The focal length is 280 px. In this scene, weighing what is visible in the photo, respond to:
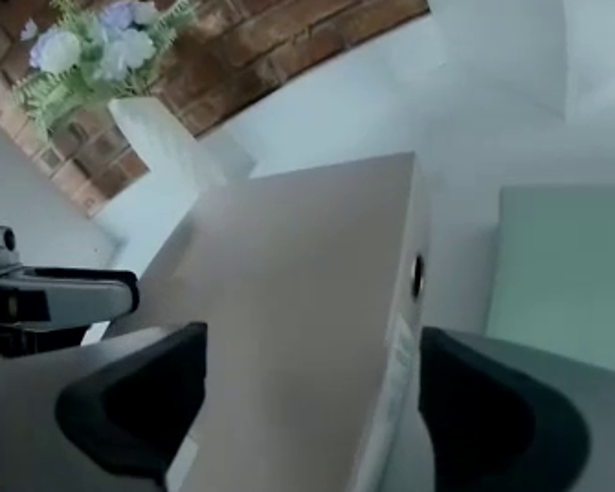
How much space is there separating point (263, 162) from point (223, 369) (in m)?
0.333

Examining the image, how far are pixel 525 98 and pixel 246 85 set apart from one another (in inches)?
15.62

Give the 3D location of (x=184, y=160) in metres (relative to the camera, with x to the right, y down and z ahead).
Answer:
(-0.154, -0.102, 0.315)

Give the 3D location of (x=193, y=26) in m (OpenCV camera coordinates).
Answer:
(-0.176, -0.326, 0.319)

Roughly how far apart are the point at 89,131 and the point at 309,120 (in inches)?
16.42

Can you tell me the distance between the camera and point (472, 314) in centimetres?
16.1

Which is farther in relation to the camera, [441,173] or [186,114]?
[186,114]

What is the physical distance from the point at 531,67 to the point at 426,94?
140 millimetres

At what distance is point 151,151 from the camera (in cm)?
29.4

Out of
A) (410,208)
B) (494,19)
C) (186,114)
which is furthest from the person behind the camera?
(186,114)

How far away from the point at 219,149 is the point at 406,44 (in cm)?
32.1

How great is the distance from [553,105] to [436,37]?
0.205 m

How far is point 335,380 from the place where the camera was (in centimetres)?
12.2

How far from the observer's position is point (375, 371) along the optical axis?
11.8 centimetres

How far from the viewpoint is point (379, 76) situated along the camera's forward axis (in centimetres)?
34.2

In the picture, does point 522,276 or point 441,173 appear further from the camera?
point 441,173

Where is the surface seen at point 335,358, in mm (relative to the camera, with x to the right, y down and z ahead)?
(13, 53, 127)

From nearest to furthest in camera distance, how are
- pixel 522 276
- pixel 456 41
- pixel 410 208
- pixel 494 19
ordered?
pixel 522 276, pixel 410 208, pixel 494 19, pixel 456 41

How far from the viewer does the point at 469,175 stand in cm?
21.7

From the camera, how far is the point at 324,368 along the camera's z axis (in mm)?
127

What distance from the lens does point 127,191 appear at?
0.433 m

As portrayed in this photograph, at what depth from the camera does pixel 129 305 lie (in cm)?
16.5

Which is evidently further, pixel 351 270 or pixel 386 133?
pixel 386 133
